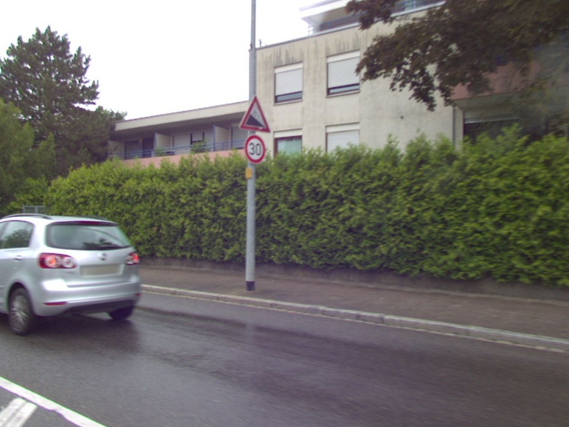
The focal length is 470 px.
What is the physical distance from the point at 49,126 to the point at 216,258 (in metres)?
18.9

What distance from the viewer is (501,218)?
863cm

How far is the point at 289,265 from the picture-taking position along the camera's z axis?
37.1ft

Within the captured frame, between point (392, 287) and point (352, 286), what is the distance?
2.59 feet

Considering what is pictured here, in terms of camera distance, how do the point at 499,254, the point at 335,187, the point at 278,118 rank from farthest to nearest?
1. the point at 278,118
2. the point at 335,187
3. the point at 499,254

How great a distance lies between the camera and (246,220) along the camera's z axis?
11794 millimetres

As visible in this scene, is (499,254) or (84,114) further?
(84,114)

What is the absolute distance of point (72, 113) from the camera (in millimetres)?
27770

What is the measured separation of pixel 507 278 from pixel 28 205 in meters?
18.2

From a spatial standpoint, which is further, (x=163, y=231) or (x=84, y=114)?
(x=84, y=114)

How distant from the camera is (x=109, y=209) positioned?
1516cm

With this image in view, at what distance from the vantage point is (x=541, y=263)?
8.31 m

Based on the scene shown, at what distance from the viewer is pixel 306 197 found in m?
10.9

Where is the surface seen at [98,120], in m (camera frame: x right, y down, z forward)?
(-10.79, -5.26, 26.22)

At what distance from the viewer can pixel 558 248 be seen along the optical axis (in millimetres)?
8239

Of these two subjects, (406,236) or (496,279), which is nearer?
(496,279)

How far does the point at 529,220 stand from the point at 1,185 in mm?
19165

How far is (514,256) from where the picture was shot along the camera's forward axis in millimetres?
8625

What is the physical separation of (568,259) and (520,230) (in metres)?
0.81

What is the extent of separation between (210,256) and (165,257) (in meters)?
6.50

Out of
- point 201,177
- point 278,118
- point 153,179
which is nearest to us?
point 201,177

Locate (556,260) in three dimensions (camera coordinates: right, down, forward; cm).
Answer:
(447, 76, 830)

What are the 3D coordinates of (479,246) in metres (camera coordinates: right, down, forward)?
(3.50, 0.57, 8.89)
